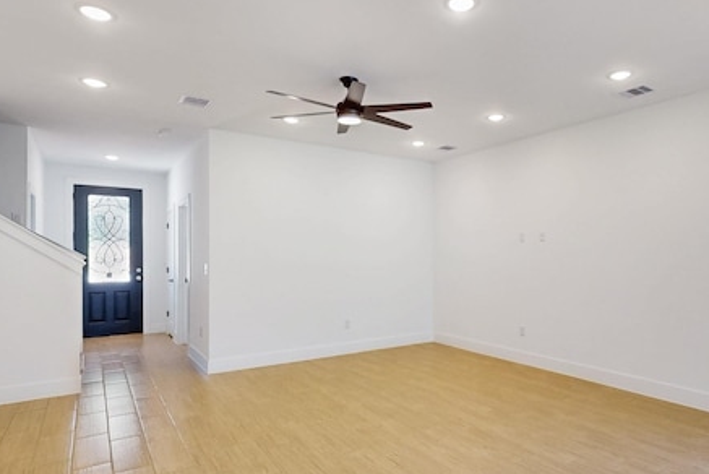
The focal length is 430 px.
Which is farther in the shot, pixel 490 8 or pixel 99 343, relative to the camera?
pixel 99 343

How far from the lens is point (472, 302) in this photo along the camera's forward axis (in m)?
6.23

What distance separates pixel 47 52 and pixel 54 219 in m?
4.68

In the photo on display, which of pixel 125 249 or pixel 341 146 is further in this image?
pixel 125 249

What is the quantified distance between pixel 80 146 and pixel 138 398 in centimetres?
369

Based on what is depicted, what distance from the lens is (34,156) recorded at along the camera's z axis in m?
5.58

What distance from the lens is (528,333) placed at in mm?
5457

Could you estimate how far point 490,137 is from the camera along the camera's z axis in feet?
18.4

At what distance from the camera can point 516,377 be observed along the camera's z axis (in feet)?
16.1

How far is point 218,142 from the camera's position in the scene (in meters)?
5.14

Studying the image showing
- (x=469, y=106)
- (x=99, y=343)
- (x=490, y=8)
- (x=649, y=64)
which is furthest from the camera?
(x=99, y=343)

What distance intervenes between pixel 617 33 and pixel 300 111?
2.77 m

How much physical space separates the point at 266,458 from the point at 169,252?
549 centimetres

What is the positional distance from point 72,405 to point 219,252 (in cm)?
208

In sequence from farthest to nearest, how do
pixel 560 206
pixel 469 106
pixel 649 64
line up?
pixel 560 206 → pixel 469 106 → pixel 649 64

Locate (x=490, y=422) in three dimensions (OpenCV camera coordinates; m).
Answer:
(1.12, 1.55, 3.57)

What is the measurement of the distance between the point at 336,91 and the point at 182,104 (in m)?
1.55

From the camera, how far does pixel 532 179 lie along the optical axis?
5546mm

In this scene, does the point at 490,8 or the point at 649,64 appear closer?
the point at 490,8

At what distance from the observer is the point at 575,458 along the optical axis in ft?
9.63

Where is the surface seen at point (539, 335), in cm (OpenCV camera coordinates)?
(225, 121, 532)

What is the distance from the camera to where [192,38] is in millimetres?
2993

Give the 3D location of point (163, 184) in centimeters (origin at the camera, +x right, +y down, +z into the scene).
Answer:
(-345, -93, 778)
